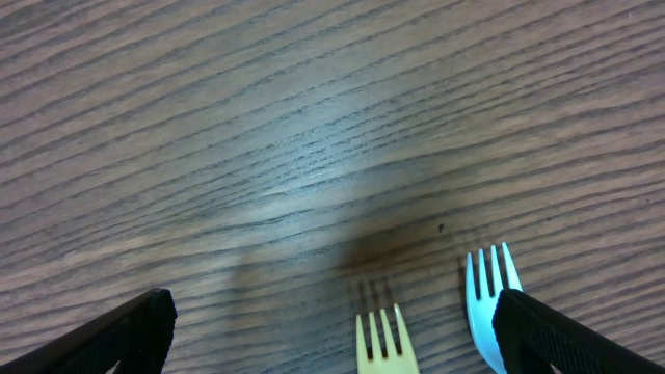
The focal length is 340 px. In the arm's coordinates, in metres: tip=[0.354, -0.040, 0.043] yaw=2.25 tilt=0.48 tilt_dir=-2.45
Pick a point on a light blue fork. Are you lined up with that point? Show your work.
Light blue fork: pixel (481, 304)
Where the gripper would land: (330, 271)
Error right in the picture ≈ 0.063 m
Error up in the picture ≈ -0.012 m
Picture right, in the arm's axes = (cos(yaw), sin(yaw)) = (cos(2.25), sin(2.25)) = (-0.628, 0.778)
Picture up, in the arm's axes = (-sin(yaw), cos(yaw)) = (-0.778, -0.628)
Move = error right × picture right + error up × picture up = 0.063 × (-0.628, 0.778) + (-0.012) × (-0.778, -0.628) = (-0.030, 0.057) m
New position = tip + move = (0.354, -0.040) + (-0.030, 0.057) = (0.324, 0.017) m
Distance to move = √((-0.030)² + 0.057²) = 0.064 m
Lined up (within 0.02 m)? 0.064 ≥ 0.02, so no
